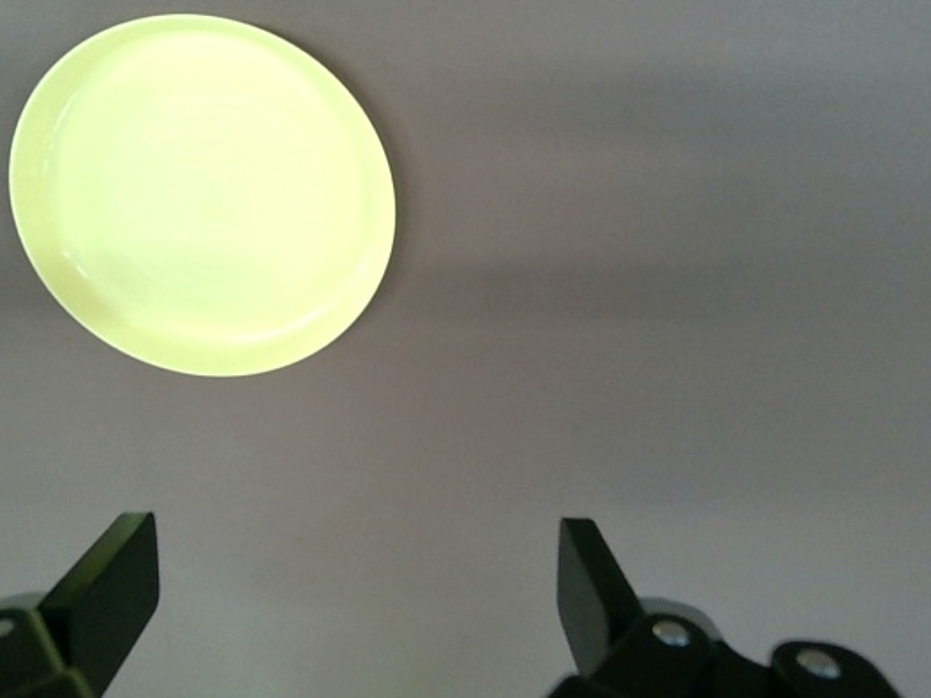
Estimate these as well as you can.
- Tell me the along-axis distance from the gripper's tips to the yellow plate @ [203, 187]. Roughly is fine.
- 0.19 metres.
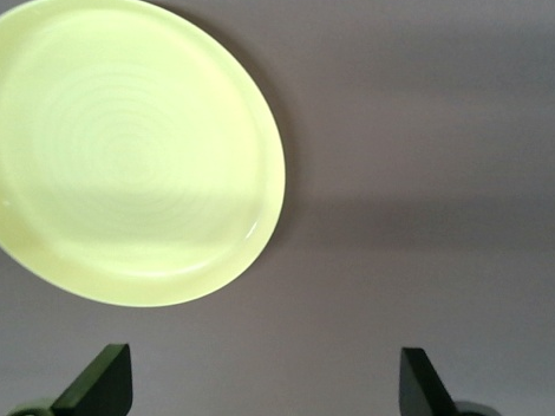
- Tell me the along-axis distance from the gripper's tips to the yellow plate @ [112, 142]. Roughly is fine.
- 0.11 metres.
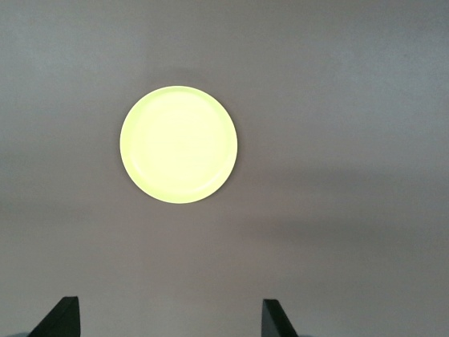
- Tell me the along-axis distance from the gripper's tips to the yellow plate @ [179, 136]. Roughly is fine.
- 0.35 metres.
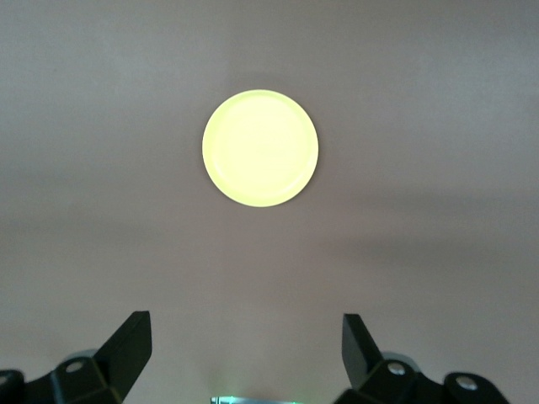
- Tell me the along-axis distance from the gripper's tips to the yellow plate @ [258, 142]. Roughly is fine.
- 0.39 metres.
